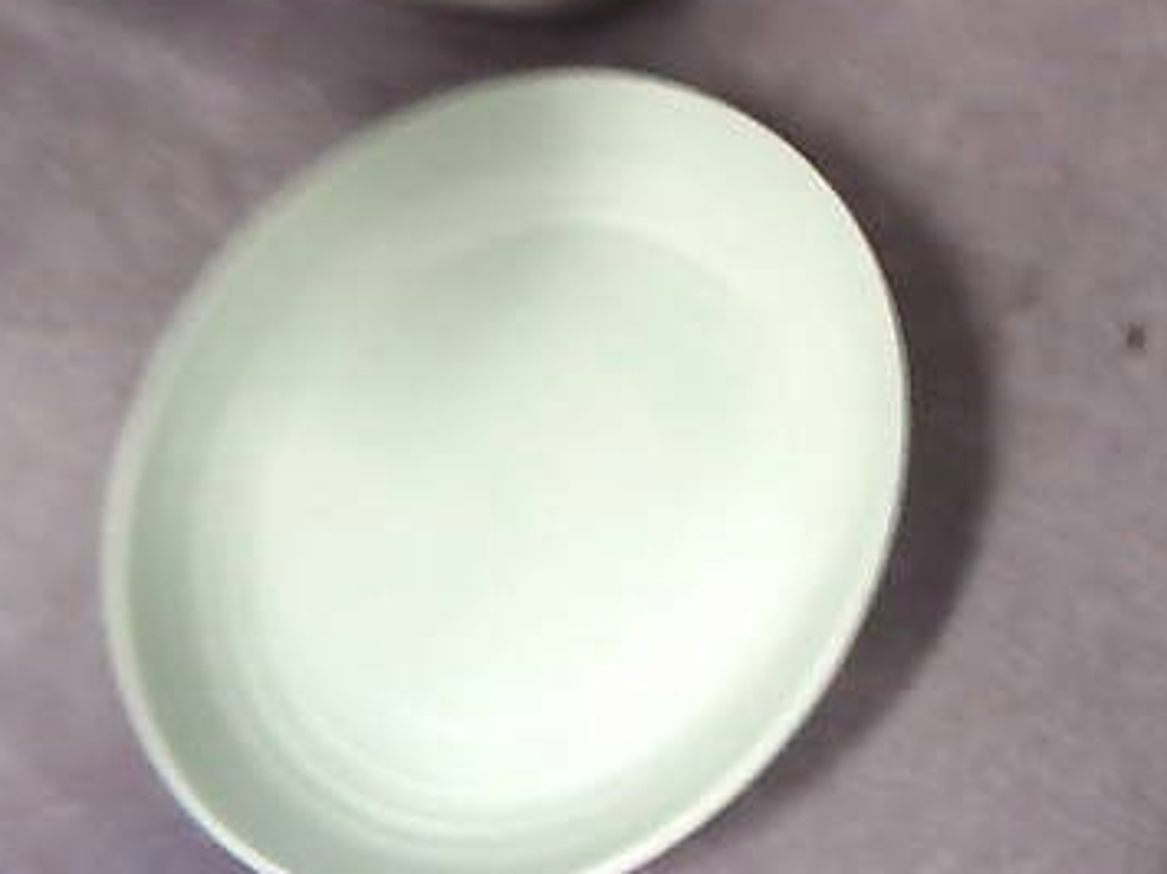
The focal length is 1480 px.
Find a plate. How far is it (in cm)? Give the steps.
Position in the image: (507, 491)
Edge pixels: (256, 868), (754, 122)
Size in the image = √((754 - 256)² + (868 - 122)²) = 897 px
Real size ≈ 19.7 cm
Distance from the camera = focal length · real size / size in the image = 1480 · 19.7 / 897 = 32.5 cm
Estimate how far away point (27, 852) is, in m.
0.394
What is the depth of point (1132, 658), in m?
0.282
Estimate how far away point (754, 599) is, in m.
0.313
